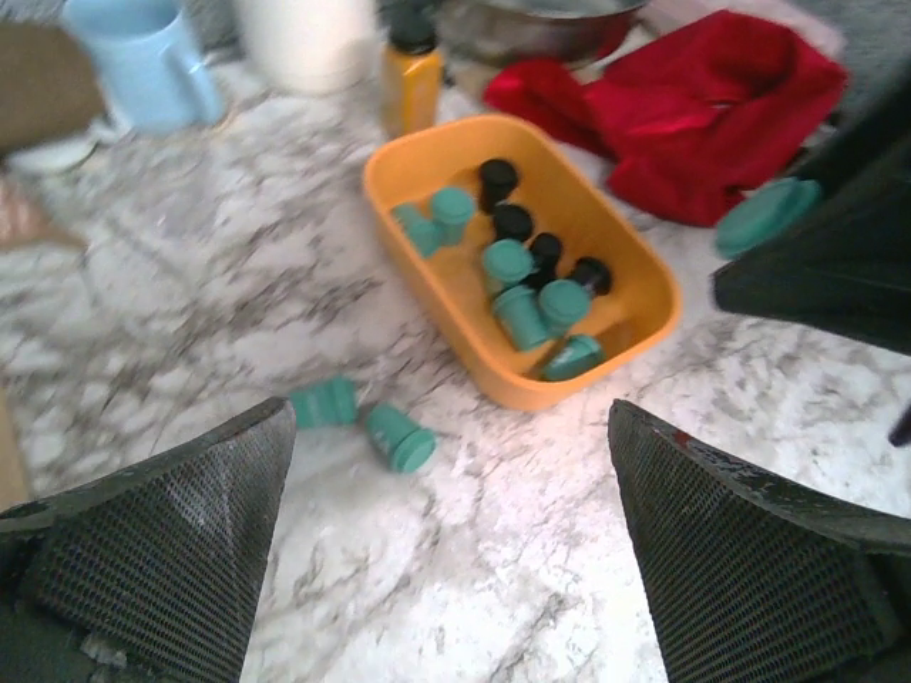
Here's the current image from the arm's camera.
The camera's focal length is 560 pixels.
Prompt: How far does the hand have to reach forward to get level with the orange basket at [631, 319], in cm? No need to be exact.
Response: ~22 cm

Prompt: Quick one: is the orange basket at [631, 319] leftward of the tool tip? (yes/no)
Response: no

